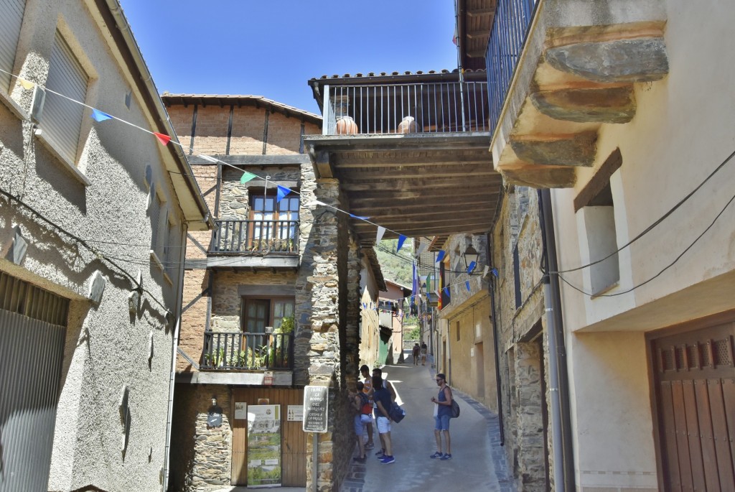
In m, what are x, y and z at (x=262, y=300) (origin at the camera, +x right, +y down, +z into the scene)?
(-2.61, 1.35, 14.52)

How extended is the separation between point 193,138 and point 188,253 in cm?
315

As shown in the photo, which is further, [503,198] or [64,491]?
[503,198]

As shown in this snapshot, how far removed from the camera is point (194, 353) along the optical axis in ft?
45.7

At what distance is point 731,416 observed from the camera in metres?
3.68

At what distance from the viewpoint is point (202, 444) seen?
1350 centimetres

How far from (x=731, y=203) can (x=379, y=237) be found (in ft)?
25.7

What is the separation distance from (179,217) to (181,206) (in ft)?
0.72

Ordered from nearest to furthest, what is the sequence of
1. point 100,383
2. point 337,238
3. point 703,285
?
1. point 703,285
2. point 100,383
3. point 337,238

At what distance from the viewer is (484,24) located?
1159 cm

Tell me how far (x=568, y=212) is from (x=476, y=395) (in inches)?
454

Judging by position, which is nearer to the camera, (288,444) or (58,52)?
(58,52)

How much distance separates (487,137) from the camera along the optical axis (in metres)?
8.37

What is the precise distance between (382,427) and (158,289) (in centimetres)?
437

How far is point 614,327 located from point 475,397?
1201 centimetres

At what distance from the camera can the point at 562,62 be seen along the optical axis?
3.29 metres

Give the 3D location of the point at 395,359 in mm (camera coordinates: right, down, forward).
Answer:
(1779, 7116, 36750)

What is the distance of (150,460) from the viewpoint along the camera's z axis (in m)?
8.48

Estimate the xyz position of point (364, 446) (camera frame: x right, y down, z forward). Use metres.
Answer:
(-0.06, 3.62, 10.59)

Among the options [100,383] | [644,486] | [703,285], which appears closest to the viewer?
[703,285]

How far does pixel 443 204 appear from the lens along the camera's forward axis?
34.4 feet

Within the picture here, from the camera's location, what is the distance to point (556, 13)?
127 inches

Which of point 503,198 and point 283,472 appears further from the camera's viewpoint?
point 283,472
